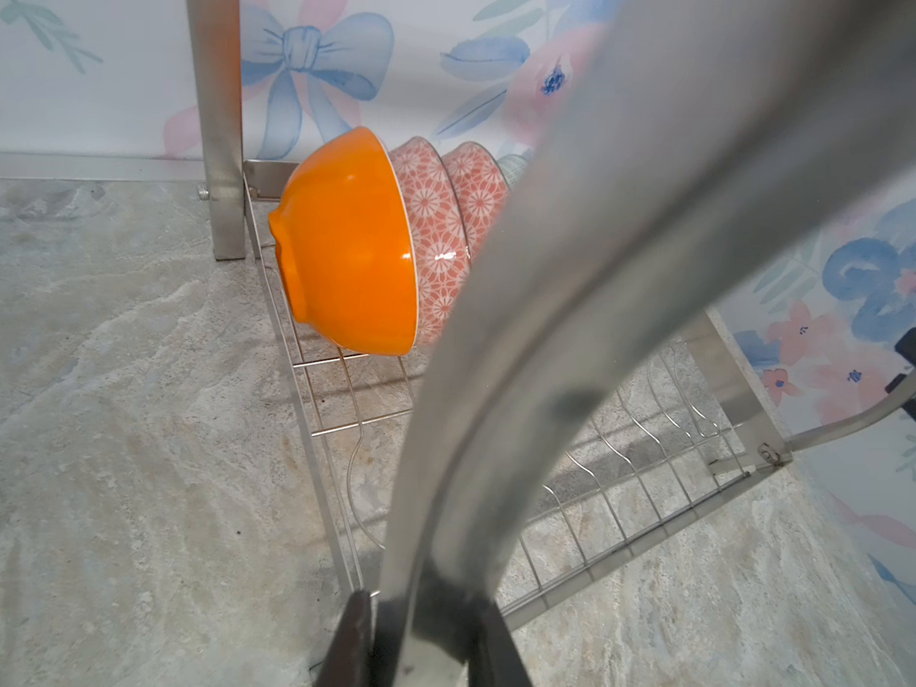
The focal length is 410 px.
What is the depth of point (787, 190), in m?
0.039
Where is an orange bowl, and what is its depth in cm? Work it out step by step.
Location: (337, 220)
Edges: (278, 261), (410, 234)
Apparent span = √((410 - 278)² + (261 - 234)²) = 135 px
Actual span ≈ 6.7 cm
Distance from the camera = focal length × actual span / apparent span = 410 × 6.7 / 135 = 20.3 cm
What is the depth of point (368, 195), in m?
0.187
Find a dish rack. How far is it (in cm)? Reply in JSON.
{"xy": [631, 483], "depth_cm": 35.5}
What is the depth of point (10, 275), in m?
0.244
